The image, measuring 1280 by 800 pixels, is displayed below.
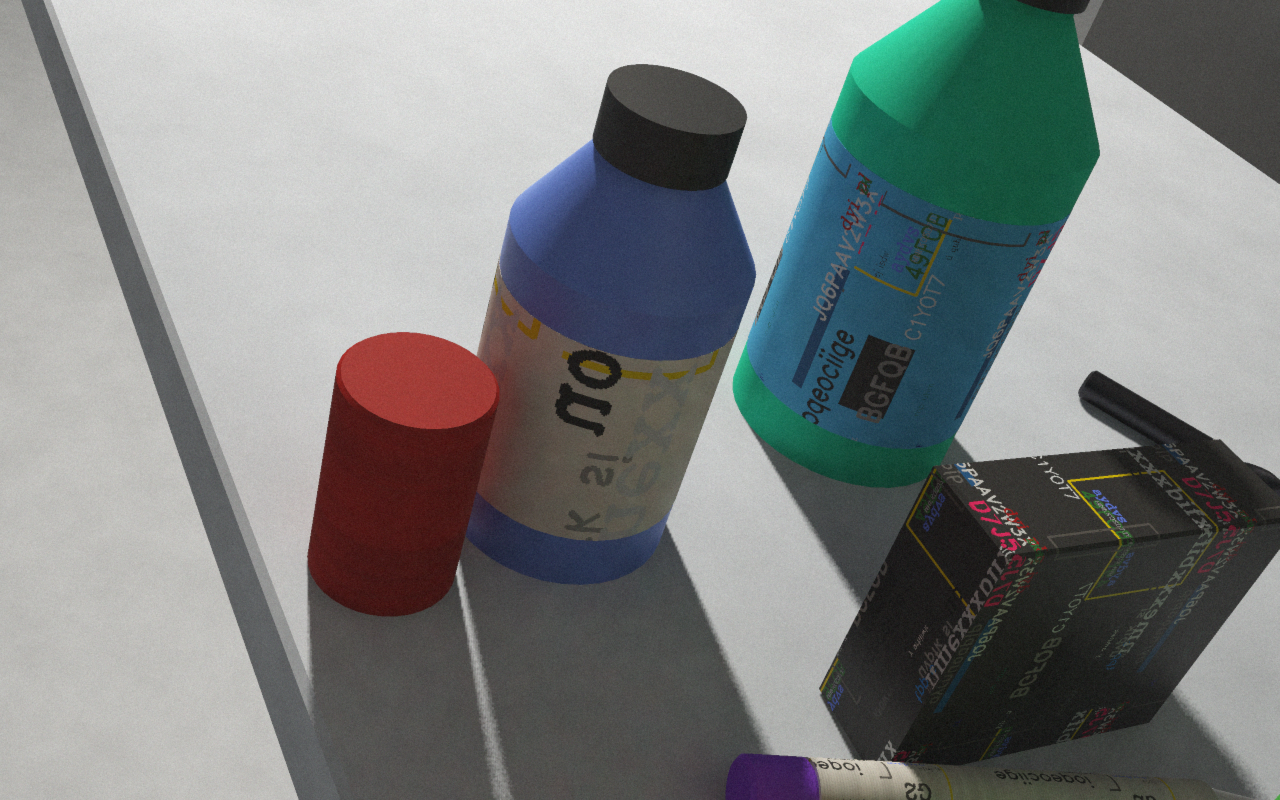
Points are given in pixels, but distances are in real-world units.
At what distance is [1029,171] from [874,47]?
0.179 feet

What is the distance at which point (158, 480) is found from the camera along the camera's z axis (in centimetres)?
149.4

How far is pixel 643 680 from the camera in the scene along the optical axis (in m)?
0.304

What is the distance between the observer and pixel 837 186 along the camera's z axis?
0.347 metres

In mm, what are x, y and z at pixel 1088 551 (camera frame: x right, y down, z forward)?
(89, 30, 265)

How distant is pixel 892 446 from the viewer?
0.374 m

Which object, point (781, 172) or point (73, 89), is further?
point (781, 172)

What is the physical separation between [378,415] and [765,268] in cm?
22.9

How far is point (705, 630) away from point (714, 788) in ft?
0.149

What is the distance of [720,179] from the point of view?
27.7 centimetres

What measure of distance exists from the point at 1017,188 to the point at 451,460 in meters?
0.154

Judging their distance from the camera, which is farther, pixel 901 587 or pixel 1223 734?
pixel 1223 734

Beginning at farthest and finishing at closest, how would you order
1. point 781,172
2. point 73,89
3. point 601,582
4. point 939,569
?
1. point 781,172
2. point 73,89
3. point 601,582
4. point 939,569

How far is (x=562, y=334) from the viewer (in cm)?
28.1

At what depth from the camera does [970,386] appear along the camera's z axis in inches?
14.64

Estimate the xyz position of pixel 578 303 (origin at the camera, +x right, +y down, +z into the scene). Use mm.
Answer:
(-13, -20, 276)

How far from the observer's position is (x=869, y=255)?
34.4cm
